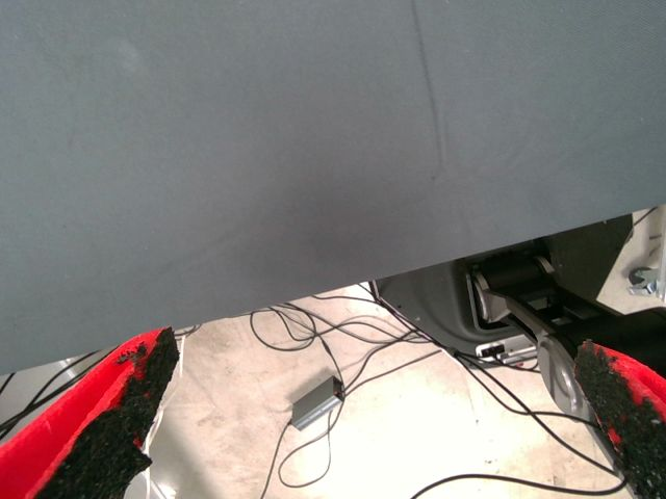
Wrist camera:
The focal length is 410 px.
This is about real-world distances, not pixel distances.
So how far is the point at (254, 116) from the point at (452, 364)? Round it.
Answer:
154 cm
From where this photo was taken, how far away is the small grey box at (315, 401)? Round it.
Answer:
163 cm
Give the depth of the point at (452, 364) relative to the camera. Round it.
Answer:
162 cm
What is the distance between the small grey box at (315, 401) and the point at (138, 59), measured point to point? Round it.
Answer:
155 cm
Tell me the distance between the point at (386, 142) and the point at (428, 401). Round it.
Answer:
163 cm
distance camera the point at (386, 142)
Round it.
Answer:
28 cm
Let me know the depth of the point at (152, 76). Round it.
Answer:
25 cm
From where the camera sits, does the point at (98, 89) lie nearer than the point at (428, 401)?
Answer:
yes
